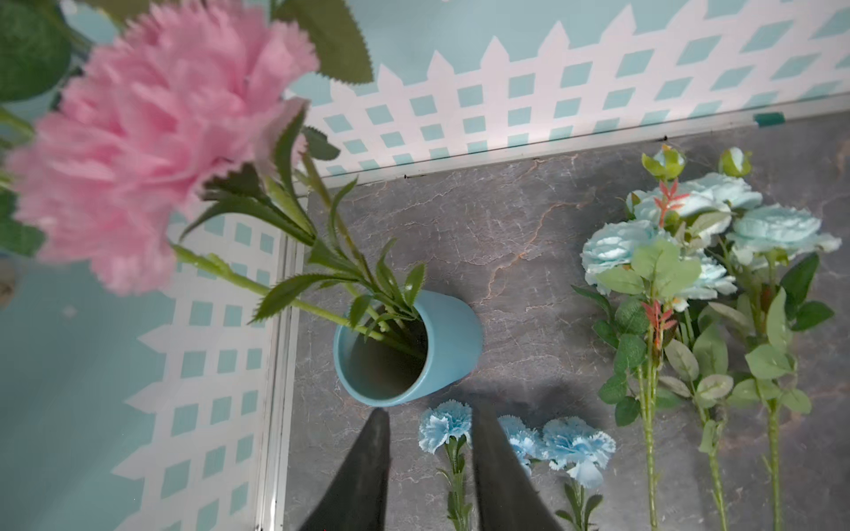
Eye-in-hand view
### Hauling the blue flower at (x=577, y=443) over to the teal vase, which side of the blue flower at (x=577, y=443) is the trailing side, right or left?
right

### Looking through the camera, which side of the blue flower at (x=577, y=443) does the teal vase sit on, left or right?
left

